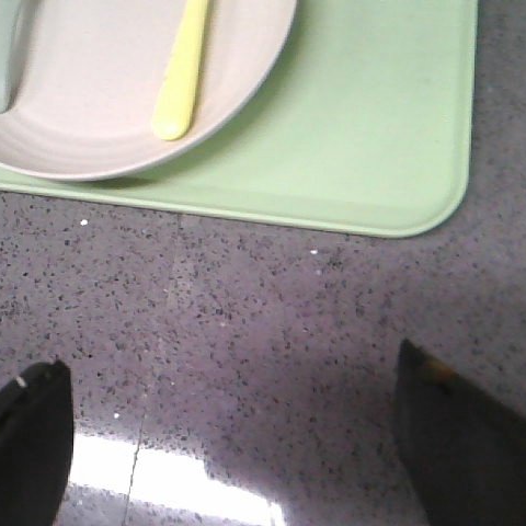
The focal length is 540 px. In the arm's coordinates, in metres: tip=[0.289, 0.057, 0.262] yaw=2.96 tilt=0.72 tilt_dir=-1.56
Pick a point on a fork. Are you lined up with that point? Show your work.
Fork: pixel (181, 68)
Going straight down, the gripper lands at: (285, 422)
Offset right in the picture ≈ -0.047 m
Offset up in the picture ≈ 0.193 m
Picture right, in the arm's axes = (cos(yaw), sin(yaw)) = (cos(2.96), sin(2.96)) = (-0.984, 0.181)
Picture up, in the arm's axes = (-sin(yaw), cos(yaw)) = (-0.181, -0.984)
Move = offset right × picture right + offset up × picture up = -0.047 × (-0.984, 0.181) + 0.193 × (-0.181, -0.984) = (0.011, -0.198) m
Target = tip + move = (0.289, 0.057) + (0.011, -0.198) = (0.300, -0.141) m
Length of the move = √(0.011² + (-0.198)²) = 0.198 m
Lined up (within 0.02 m)? 0.198 ≥ 0.02, so no
